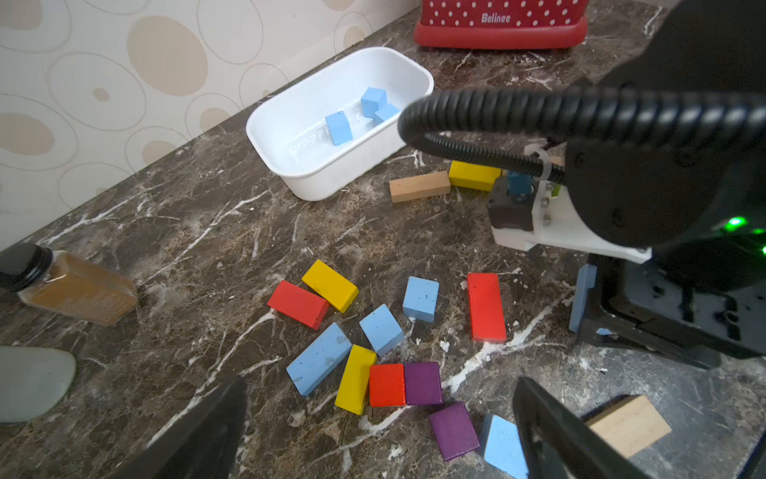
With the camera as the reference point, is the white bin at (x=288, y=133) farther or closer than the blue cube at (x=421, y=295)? Farther
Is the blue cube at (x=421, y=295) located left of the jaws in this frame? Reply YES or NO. NO
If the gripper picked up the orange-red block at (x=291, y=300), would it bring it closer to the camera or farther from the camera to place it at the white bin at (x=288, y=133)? Farther
